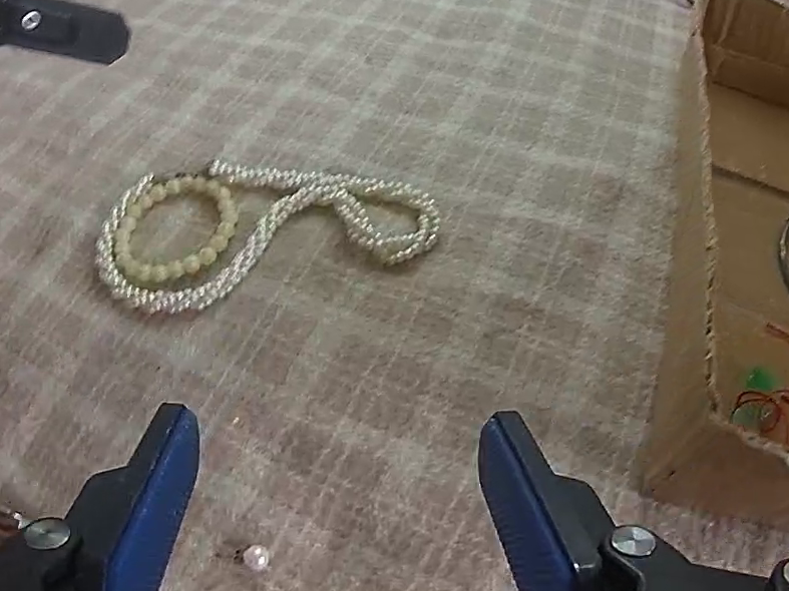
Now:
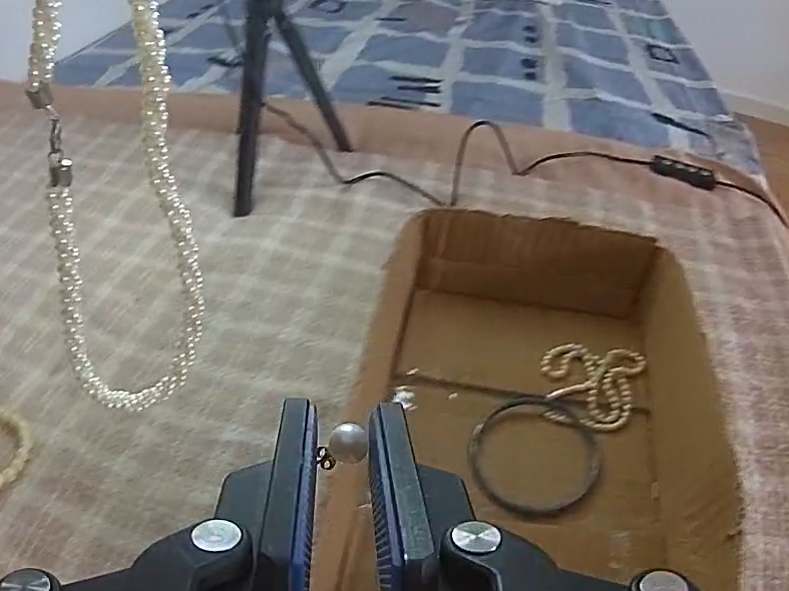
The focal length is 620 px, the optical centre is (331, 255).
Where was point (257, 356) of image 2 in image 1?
[528, 126]
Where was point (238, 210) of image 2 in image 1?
out of view
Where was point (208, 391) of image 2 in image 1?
[476, 160]
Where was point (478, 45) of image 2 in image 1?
out of view
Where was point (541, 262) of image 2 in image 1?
out of view
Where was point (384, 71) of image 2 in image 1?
out of view
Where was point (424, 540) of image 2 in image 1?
on the gripper
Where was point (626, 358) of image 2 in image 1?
out of view
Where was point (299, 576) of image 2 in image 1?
on the gripper
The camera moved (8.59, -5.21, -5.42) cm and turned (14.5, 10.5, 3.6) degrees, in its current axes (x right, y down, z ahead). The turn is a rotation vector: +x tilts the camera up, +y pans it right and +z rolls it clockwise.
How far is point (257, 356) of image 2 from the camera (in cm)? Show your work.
Same point in image 1: (528, 126)
Lens distortion: too large to triangulate
Estimated depth ≈ 37.0 cm
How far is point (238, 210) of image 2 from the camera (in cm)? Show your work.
Same point in image 1: out of view, so can't triangulate
Estimated depth ≈ 49.3 cm
